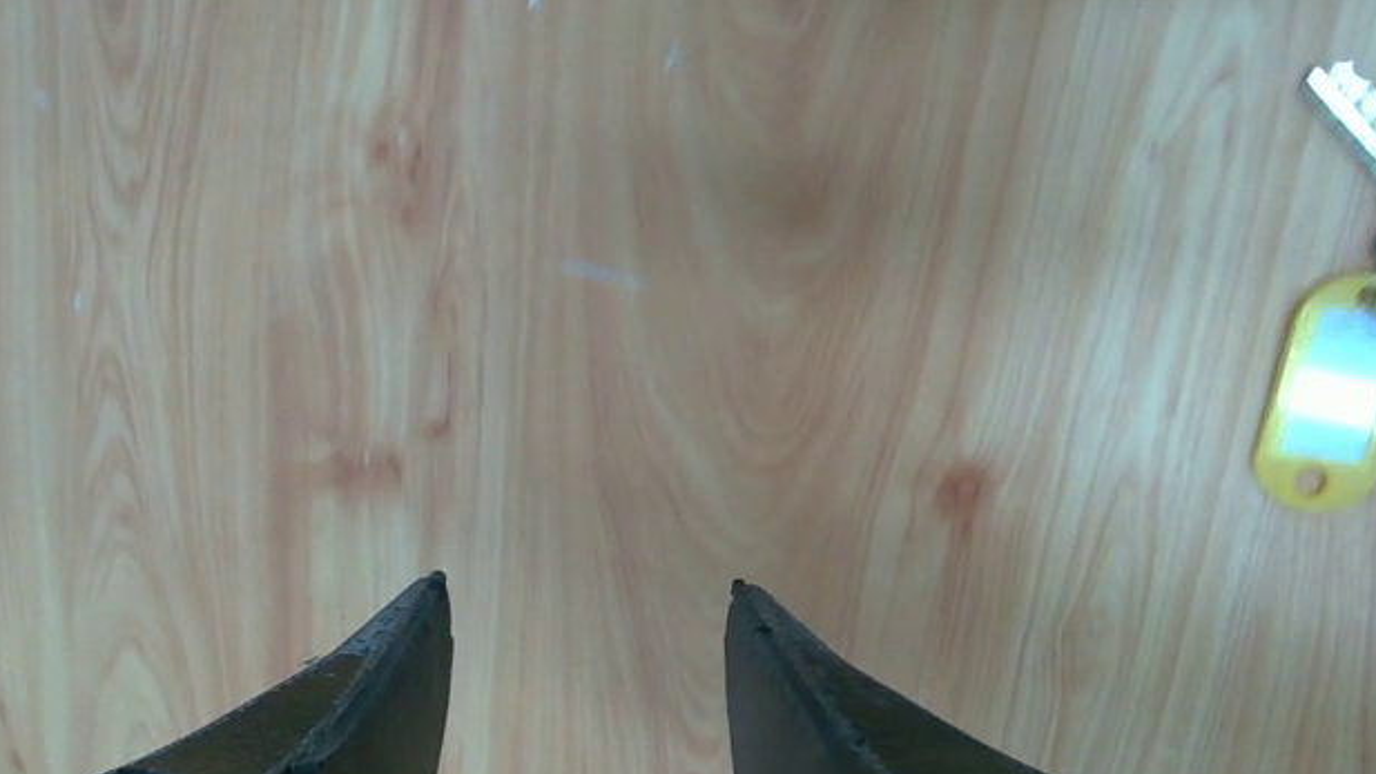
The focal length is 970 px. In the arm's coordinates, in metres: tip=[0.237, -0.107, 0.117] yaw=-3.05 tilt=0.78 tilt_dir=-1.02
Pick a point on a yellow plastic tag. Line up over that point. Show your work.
Yellow plastic tag: pixel (1350, 353)
Where the gripper would land: (759, 477)
Offset right in the picture ≈ 0.120 m
Offset up in the picture ≈ 0.036 m
Picture right, in the arm's axes = (cos(yaw), sin(yaw)) = (cos(-3.05), sin(-3.05)) = (-0.996, -0.091)
Picture up, in the arm's axes = (-sin(yaw), cos(yaw)) = (0.091, -0.996)
Move = offset right × picture right + offset up × picture up = 0.120 × (-0.996, -0.091) + 0.036 × (0.091, -0.996) = (-0.116, -0.047) m
Goal = tip + move = (0.237, -0.107) + (-0.116, -0.047) = (0.121, -0.154) m
Length of the move = √((-0.116)² + (-0.047)²) = 0.125 m
Already lined up (within 0.02 m)? 0.125 ≥ 0.02, so no
